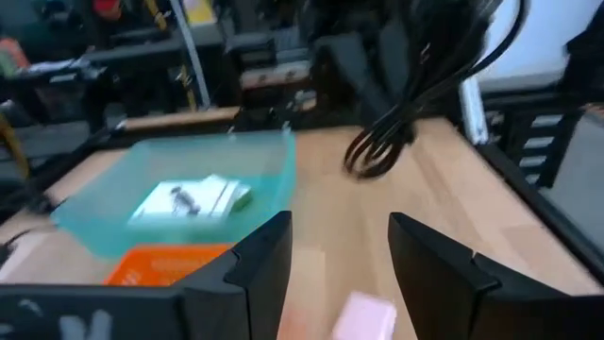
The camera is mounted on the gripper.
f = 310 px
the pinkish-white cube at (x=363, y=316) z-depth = 23.4cm
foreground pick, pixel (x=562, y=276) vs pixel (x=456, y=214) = pixel (x=562, y=276)
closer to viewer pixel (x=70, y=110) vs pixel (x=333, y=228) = pixel (x=333, y=228)
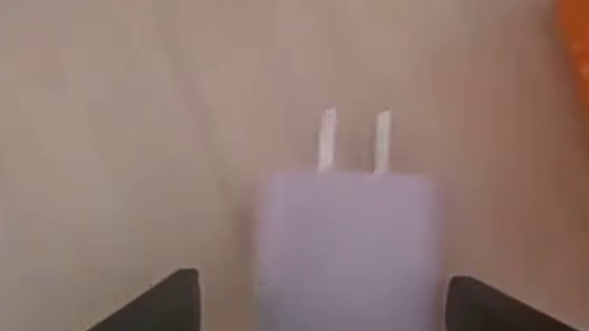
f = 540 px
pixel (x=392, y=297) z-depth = 10.7cm
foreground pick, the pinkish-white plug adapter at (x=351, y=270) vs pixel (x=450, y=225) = the pinkish-white plug adapter at (x=351, y=270)
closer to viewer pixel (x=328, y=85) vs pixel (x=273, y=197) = pixel (x=273, y=197)
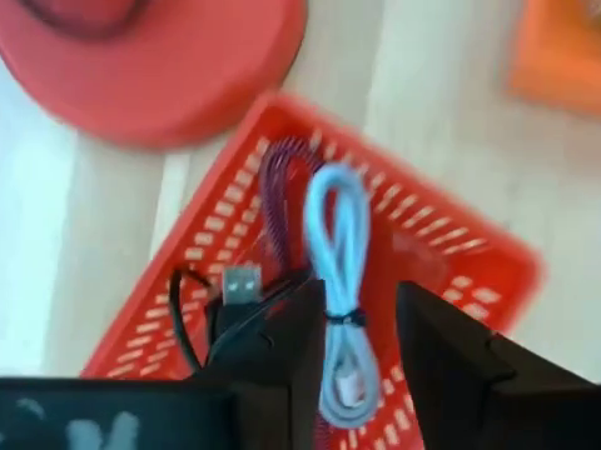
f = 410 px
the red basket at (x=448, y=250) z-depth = 16.4cm
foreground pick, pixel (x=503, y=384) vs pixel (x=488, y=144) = pixel (x=503, y=384)
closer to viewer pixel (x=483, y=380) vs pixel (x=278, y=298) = pixel (x=483, y=380)
